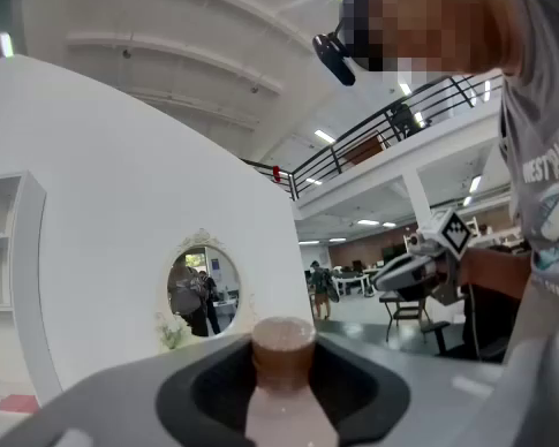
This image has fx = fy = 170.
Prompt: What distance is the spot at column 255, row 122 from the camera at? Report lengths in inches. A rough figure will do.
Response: 236

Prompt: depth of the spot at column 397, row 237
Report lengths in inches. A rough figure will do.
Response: 263

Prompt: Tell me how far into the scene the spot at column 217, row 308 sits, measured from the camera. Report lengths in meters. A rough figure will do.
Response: 1.00

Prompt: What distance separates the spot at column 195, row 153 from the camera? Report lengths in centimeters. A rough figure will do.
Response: 130

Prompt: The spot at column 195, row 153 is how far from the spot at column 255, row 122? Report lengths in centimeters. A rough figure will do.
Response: 564

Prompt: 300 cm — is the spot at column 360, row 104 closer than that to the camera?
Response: no

